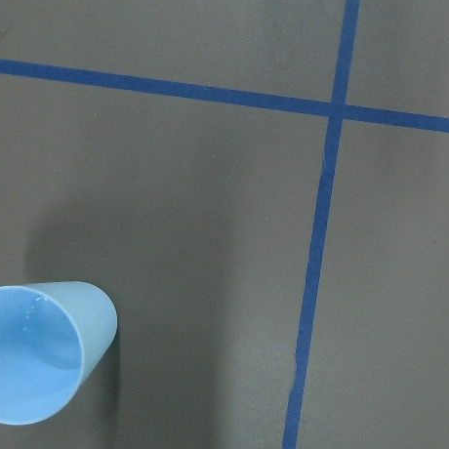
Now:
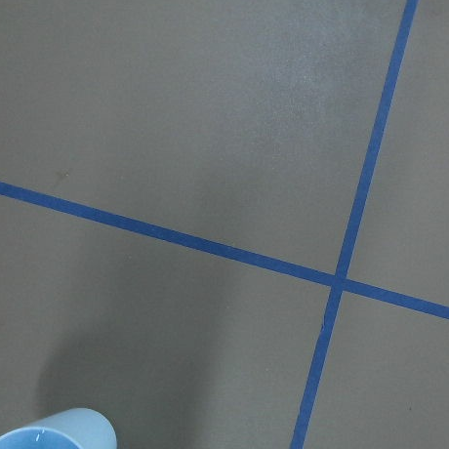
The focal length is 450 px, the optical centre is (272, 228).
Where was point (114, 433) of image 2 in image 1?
[113, 303]
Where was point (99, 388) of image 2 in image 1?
[89, 260]
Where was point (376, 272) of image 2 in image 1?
[380, 93]
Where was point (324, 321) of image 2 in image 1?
[325, 157]
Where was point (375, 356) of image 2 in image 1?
[388, 189]
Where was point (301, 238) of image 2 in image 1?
[286, 65]
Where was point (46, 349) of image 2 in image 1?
[26, 227]
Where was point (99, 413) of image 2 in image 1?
[93, 284]
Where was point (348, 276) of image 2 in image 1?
[347, 102]
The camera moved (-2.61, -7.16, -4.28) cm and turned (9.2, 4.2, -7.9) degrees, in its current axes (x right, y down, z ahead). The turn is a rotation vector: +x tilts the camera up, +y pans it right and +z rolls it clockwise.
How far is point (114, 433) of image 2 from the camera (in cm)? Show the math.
Same point in image 1: (113, 303)
Lens distortion: small
Without the rotation = (113, 303) rotated by (-9.2, -4.2, 7.9) degrees = (53, 356)
Parallax in y = 356 - 433 = -77 px
Pixels from centre = 356 - 228 = 128 px
Depth = (focal length * move down - pixels from centre * move ahead) / parallax = (450 * (-7.16) - 128 * (-4.28)) / (-77) = (-3222 - (-547.84)) / (-77) = -2674.16 / (-77) = 34.7 cm
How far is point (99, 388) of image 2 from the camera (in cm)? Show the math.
Same point in image 1: (89, 260)
Lens distortion: small
Without the rotation = (89, 260) rotated by (-9.2, -4.2, 7.9) degrees = (37, 307)
Parallax in y = 307 - 388 = -81 px
Pixels from centre = 307 - 228 = 79 px
Depth = (focal length * move down - pixels from centre * move ahead) / parallax = (450 * (-7.16) - 79 * (-4.28)) / (-81) = (-3222 - (-338.12)) / (-81) = -2883.88 / (-81) = 35.6 cm
